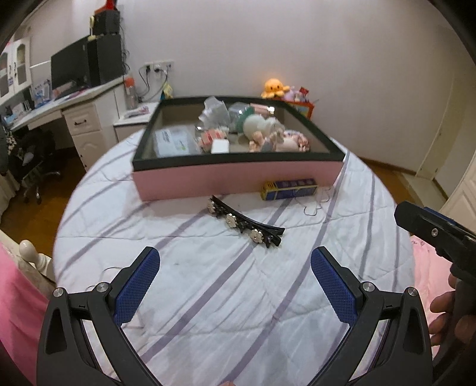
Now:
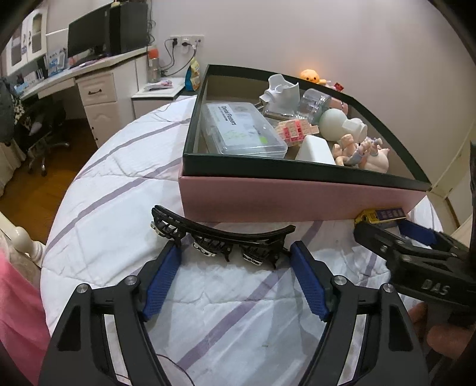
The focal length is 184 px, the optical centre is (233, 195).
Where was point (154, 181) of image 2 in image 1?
[125, 182]
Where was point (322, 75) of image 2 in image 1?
[285, 82]
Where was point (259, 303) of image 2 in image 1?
[175, 238]
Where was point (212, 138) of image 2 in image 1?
[155, 151]
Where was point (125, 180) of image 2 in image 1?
[109, 183]
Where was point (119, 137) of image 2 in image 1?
[103, 159]
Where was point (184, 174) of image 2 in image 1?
[133, 170]
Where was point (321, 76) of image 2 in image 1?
[285, 83]
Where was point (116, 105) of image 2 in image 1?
[101, 133]
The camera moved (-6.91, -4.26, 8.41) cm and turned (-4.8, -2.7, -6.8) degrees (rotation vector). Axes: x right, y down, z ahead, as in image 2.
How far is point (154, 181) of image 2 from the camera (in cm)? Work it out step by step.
In image 1: (125, 182)
Lens distortion: too large to triangulate
Depth ≈ 14.2 cm
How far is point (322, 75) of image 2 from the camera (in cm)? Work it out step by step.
In image 1: (285, 82)
Lens distortion: too large to triangulate
Depth ≈ 100.5 cm
